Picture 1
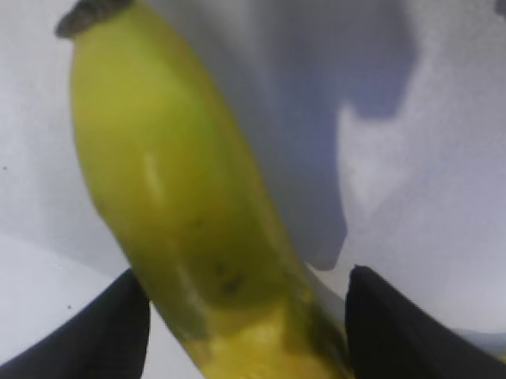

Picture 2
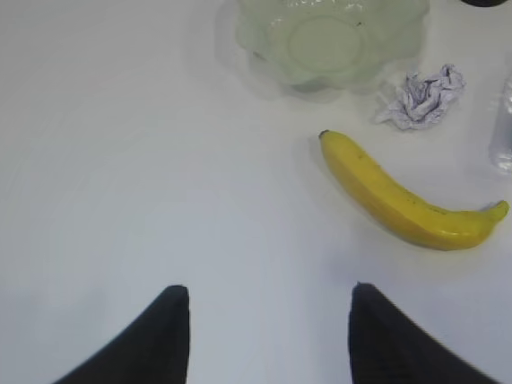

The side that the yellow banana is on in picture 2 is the right.
